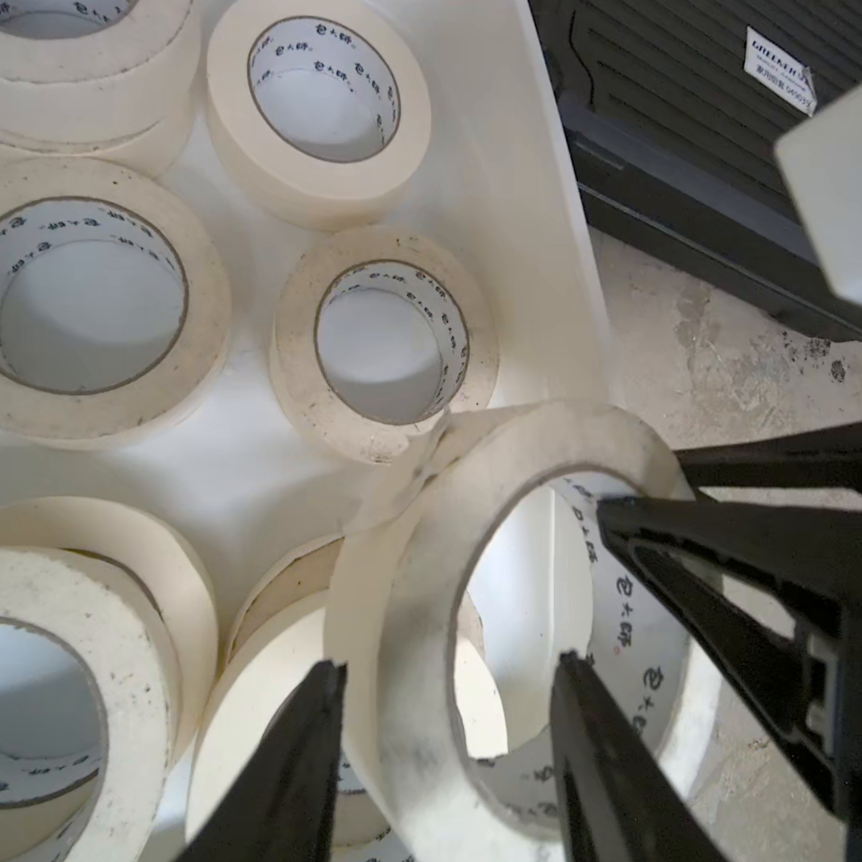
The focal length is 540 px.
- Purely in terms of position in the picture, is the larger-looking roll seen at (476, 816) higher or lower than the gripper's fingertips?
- In the picture, the larger-looking roll seen at (476, 816) appears lower than the gripper's fingertips.
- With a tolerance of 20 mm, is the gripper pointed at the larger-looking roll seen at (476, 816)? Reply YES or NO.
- NO
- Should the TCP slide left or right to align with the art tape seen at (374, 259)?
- Left, that's it.
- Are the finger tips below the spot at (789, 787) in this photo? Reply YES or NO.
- NO.
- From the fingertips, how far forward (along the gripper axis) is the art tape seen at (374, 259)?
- 0.212 m along the approach axis.
